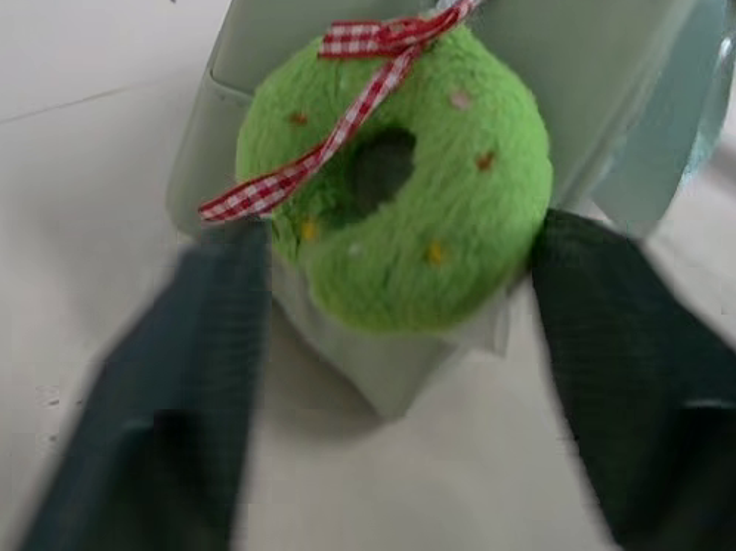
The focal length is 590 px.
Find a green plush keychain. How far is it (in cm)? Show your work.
Position in the image: (396, 188)
Edges: (350, 23), (530, 246)
Size in the image = √((530 − 350)² + (246 − 23)²) = 287 px
True size ≈ 5.2 cm
Distance = focal length × true size ÷ size in the image = 590 × 5.2 ÷ 287 = 10.7 cm
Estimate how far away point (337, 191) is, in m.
0.11
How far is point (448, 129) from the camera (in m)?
0.10
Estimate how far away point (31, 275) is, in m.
0.17
